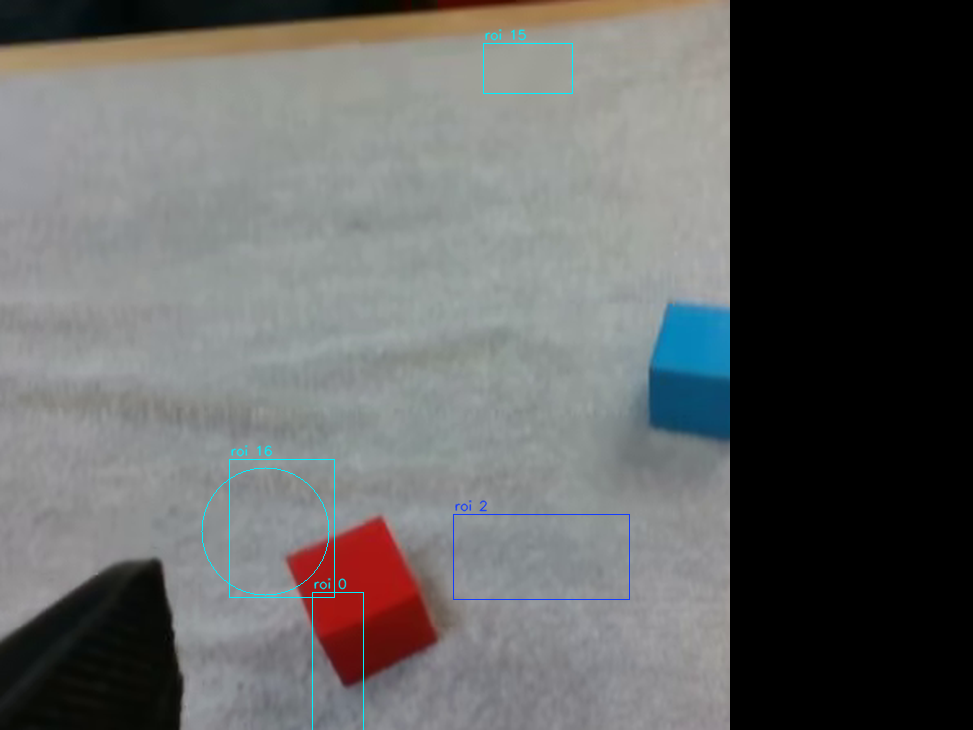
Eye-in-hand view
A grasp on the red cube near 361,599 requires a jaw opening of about 4 centimeters.
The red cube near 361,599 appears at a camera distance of 35 centimeters.
